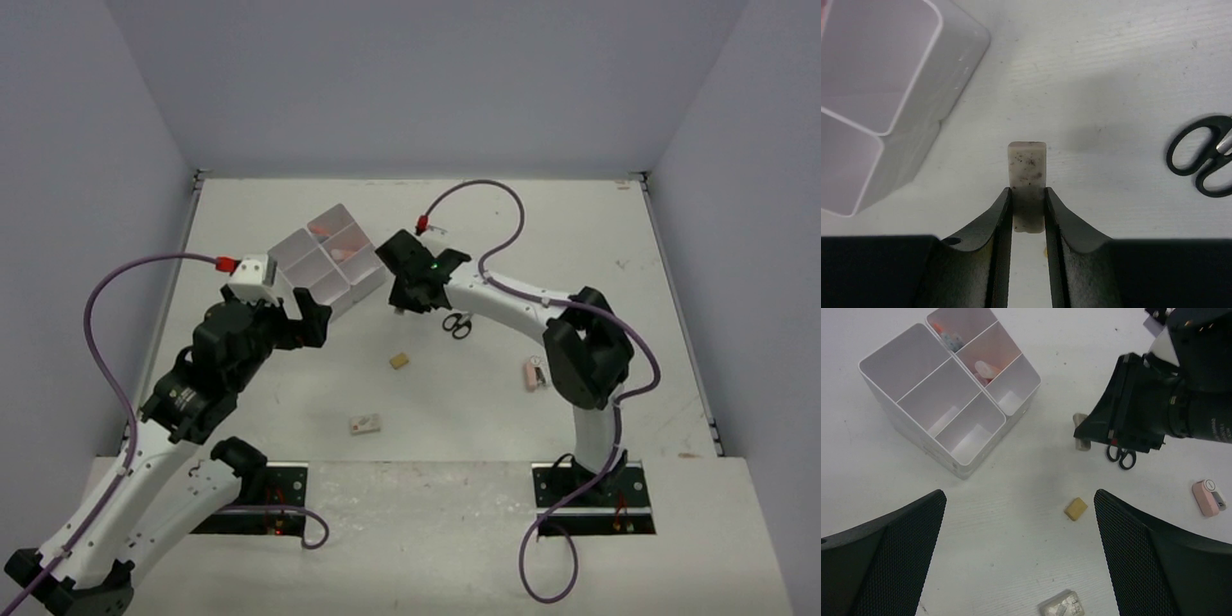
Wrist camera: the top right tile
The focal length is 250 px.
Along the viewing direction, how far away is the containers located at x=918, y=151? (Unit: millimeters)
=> Estimated at 232 millimeters.
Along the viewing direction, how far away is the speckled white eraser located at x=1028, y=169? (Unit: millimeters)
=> Estimated at 134 millimeters.
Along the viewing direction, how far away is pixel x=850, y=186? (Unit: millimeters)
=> Estimated at 232 millimeters.
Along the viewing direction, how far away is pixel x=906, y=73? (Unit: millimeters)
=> Estimated at 218 millimeters.
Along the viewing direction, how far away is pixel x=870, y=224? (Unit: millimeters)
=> Estimated at 316 millimeters.
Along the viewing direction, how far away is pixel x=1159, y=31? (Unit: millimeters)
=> Estimated at 171 millimeters.
